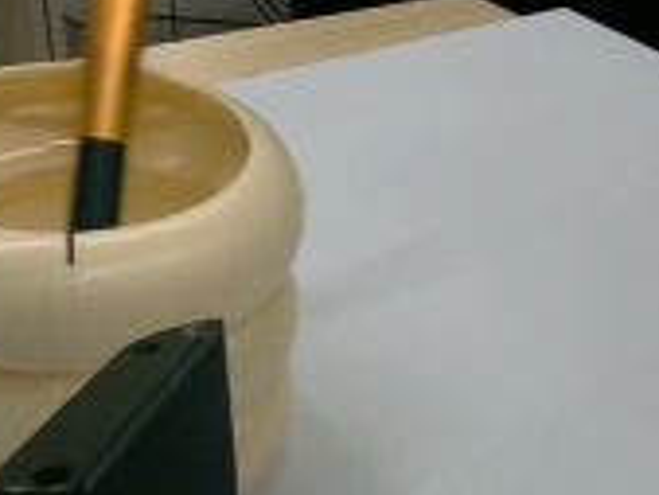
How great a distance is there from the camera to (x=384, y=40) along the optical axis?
1.860ft

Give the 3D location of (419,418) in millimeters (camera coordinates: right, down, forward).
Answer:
(30, 57, 275)

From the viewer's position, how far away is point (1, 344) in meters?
0.178

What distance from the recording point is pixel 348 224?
36.7cm

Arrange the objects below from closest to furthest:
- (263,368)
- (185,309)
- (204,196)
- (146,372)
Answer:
(146,372) → (185,309) → (263,368) → (204,196)

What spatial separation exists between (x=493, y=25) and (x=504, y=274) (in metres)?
0.277

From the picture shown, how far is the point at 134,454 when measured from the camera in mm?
75

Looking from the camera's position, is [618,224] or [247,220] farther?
[618,224]

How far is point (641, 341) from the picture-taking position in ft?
1.005

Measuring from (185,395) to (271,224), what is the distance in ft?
0.371

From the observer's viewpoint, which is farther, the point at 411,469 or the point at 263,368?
the point at 411,469

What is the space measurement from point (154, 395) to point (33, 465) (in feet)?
0.041

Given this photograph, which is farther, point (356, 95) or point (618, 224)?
point (356, 95)

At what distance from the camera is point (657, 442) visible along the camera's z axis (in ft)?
0.869

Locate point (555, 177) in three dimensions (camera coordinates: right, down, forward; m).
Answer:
(0.110, -0.034, 0.404)

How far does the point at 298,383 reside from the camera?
0.944 feet

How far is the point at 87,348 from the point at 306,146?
0.845 ft

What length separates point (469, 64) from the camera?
0.509 m

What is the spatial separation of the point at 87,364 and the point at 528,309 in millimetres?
188

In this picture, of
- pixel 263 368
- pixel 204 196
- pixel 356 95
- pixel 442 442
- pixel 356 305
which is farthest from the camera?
pixel 356 95

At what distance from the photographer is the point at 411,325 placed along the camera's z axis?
313 mm

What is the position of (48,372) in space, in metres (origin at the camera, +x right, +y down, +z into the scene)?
(-0.057, 0.026, 0.183)

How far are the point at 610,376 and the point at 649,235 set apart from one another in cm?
9.9
